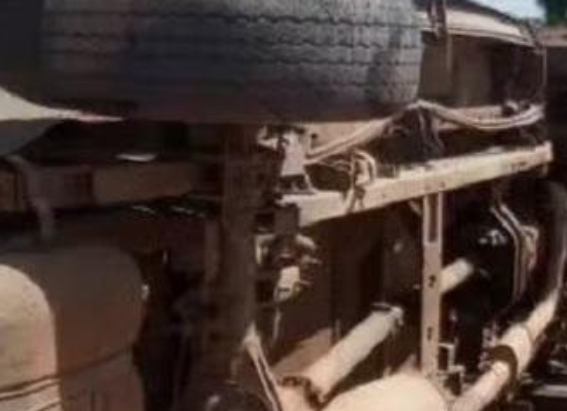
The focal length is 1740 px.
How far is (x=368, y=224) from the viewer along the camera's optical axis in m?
6.22

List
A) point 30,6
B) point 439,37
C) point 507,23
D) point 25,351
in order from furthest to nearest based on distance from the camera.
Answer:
point 507,23 > point 439,37 > point 30,6 > point 25,351

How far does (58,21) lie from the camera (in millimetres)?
3560

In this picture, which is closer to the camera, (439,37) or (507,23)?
(439,37)

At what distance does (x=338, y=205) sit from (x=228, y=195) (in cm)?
65

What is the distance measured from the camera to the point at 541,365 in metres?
9.30

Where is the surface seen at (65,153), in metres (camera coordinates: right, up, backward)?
(-0.49, 0.12, -3.92)

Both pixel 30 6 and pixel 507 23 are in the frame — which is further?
pixel 507 23

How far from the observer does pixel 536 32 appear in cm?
838

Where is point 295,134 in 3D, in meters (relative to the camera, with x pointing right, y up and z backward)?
(0.03, 0.18, -4.31)

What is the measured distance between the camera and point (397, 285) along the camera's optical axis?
6.28m

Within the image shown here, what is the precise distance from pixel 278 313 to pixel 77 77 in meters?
1.31

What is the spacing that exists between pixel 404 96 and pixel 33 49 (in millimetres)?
864

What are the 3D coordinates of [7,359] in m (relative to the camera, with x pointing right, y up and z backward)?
(-0.52, -0.29, -3.30)

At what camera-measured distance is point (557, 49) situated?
8.98 meters

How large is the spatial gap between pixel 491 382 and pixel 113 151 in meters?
3.13

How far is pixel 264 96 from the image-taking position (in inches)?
137

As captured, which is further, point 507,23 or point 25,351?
point 507,23

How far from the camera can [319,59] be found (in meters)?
3.53

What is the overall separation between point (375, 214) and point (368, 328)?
2.90 feet

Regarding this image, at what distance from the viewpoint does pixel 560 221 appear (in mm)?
8757

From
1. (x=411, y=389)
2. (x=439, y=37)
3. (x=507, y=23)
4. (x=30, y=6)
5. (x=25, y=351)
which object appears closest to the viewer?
(x=25, y=351)

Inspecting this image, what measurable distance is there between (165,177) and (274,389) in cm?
62
